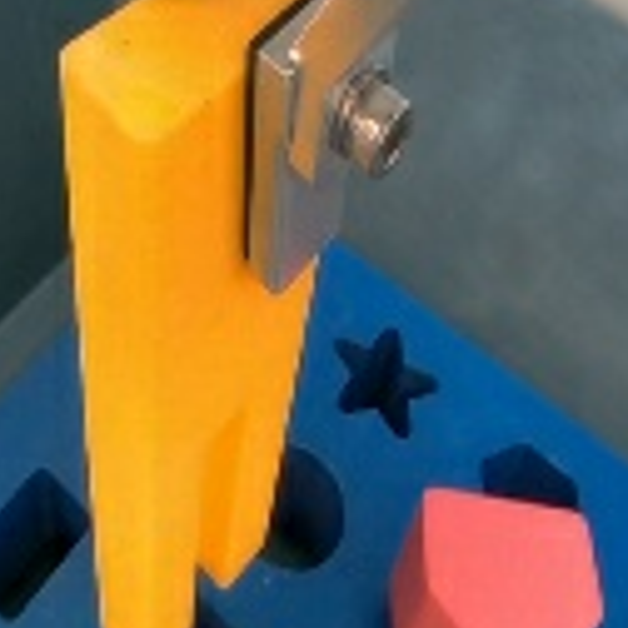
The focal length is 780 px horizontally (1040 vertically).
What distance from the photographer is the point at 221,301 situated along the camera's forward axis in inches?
5.89

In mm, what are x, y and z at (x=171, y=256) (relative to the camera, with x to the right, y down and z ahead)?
(-24, -7, 129)

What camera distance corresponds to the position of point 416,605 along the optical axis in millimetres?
245

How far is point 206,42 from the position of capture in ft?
0.398

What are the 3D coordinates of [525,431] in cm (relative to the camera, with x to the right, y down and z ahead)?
(8.7, 3.7, 34.0)

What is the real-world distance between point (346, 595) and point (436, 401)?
0.084 meters

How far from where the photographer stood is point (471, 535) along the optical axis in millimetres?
246

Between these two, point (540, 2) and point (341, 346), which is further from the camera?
point (540, 2)

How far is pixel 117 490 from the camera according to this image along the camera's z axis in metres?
0.171

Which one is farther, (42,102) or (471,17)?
(471,17)

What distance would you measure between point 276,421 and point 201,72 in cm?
9.7

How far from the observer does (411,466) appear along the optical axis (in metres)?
0.319

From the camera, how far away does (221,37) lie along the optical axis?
0.122 meters

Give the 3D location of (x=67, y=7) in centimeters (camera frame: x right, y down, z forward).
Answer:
(-12.1, -11.4, 37.2)

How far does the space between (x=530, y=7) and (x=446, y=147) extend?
63 millimetres

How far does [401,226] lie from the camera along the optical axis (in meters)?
0.421

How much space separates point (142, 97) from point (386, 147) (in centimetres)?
3.7

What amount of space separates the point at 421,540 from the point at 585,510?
10.7 cm

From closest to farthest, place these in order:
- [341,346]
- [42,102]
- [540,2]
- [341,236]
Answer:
[341,346], [42,102], [540,2], [341,236]

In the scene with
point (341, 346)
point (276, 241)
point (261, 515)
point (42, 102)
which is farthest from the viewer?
point (42, 102)

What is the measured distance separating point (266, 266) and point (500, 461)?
22.0 centimetres

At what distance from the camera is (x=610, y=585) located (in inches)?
12.13
